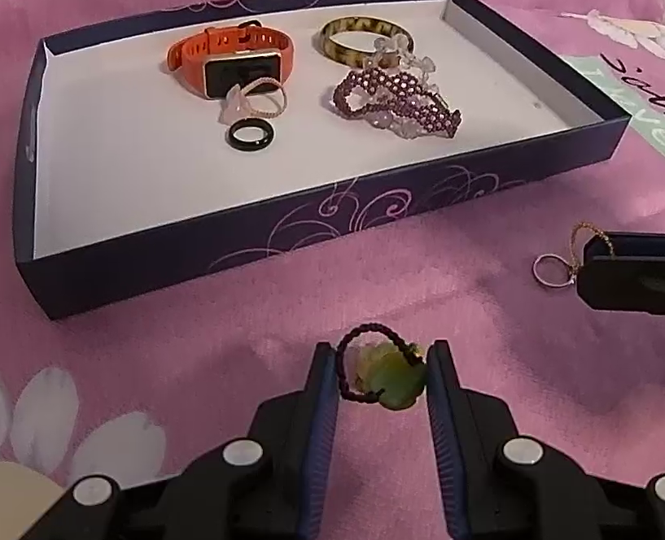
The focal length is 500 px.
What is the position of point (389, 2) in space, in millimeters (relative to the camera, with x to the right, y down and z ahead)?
(38, -193, 323)

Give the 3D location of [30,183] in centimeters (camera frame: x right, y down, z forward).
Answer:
(-12.5, -3.3, 17.6)

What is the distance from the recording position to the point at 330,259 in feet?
0.638

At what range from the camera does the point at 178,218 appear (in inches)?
7.89

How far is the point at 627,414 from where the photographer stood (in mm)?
156

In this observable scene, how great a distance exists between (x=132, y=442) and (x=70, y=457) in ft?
0.073

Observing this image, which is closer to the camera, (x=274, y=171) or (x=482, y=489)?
(x=482, y=489)

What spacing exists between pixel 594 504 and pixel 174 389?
13.0cm

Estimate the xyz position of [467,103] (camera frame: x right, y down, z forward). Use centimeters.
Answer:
(7.8, -9.7, 27.3)

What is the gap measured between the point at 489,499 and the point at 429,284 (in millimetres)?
123

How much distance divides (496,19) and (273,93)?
17.1 cm

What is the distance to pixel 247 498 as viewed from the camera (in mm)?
76

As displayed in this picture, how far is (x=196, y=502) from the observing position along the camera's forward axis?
0.071 metres

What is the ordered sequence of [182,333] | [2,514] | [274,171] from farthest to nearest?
[274,171]
[182,333]
[2,514]

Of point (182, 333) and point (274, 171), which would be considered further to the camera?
point (274, 171)

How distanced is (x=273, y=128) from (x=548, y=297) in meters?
0.149

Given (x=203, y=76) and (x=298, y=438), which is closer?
(x=298, y=438)

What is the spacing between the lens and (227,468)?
0.260 ft

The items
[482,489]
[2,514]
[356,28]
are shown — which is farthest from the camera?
[356,28]

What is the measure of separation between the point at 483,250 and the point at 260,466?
0.150m

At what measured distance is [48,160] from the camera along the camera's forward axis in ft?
0.706

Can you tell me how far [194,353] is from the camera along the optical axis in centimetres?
16.5

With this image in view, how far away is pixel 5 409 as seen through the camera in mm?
141
